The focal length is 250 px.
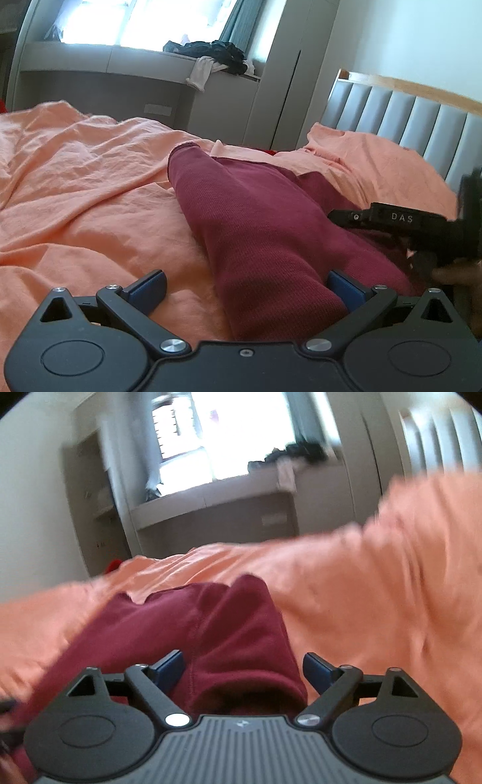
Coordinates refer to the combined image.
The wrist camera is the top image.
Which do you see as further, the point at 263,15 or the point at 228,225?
the point at 263,15

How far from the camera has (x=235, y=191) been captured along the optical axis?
17.8 cm

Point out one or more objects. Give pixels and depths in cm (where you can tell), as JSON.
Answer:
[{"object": "grey padded headboard", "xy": [427, 125], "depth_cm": 91.9}, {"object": "dark red knit garment", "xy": [261, 224], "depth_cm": 14.8}, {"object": "orange pillow", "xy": [377, 161], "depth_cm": 68.6}, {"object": "grey window ledge", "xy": [128, 61]}, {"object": "orange bedsheet", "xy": [78, 191], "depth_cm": 24.7}]

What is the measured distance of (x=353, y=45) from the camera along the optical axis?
1589 millimetres

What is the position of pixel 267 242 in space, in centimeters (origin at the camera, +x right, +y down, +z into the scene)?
(1.5, 2.6, 13.9)

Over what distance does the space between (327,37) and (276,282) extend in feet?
7.74

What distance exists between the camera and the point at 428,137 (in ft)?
2.99

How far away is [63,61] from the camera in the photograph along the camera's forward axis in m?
1.12

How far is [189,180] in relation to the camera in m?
0.20

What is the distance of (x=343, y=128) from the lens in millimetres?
1404

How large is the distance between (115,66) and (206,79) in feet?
2.10

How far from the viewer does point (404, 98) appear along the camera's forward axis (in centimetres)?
103.2

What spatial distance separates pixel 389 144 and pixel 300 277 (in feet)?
2.73

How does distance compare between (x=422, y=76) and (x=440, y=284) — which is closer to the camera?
(x=440, y=284)

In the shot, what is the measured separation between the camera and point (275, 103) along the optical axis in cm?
191.8

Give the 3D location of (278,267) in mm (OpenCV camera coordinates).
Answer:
(19, 37, 122)

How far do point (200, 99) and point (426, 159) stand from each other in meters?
1.47

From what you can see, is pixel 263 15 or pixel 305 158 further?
pixel 263 15
